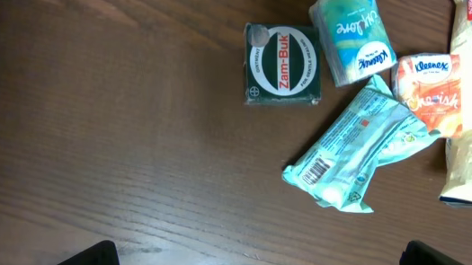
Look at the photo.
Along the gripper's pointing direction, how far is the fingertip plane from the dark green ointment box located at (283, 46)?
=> Approximately 7.1in.
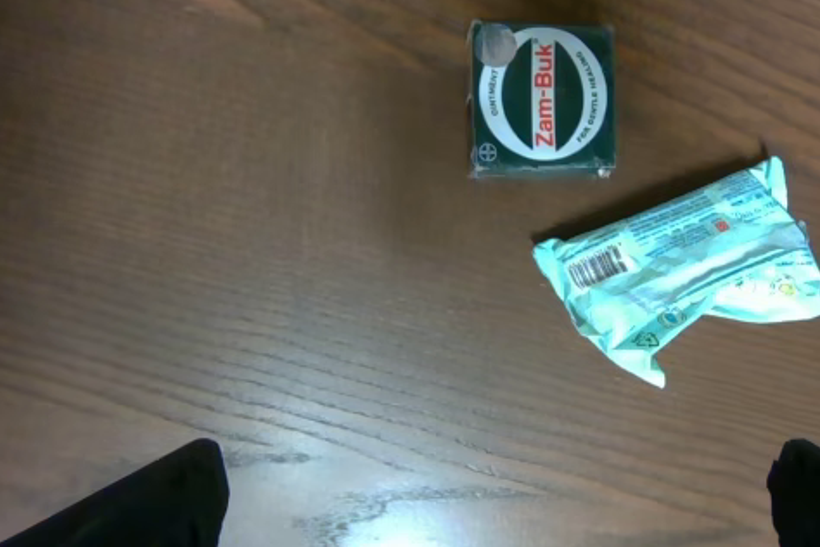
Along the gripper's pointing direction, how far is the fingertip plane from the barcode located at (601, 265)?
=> Approximately 5.9in.
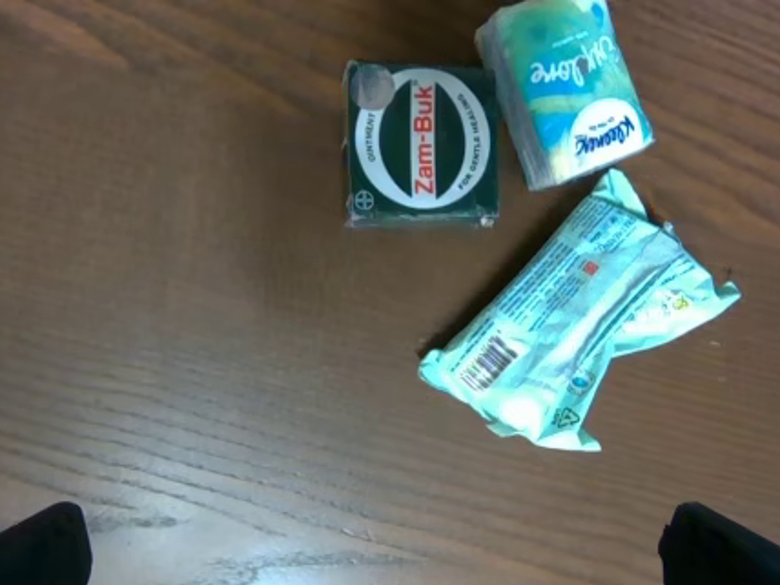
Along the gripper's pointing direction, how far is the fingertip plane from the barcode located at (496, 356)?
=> Approximately 5.7in.
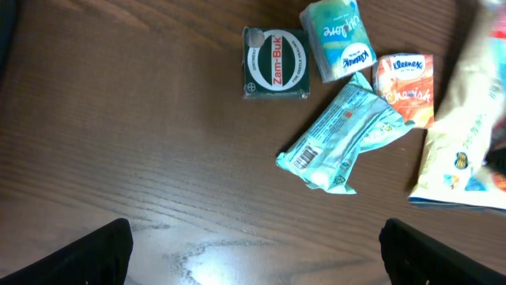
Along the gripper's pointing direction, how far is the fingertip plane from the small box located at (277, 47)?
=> Approximately 7.2in.
